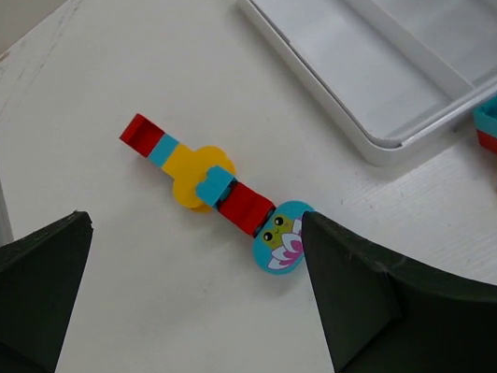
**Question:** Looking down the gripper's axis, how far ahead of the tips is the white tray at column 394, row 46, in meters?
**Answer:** 0.227

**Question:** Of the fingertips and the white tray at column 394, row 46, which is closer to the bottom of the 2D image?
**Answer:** the fingertips

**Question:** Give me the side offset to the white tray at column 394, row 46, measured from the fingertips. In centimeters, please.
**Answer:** 18.1 right

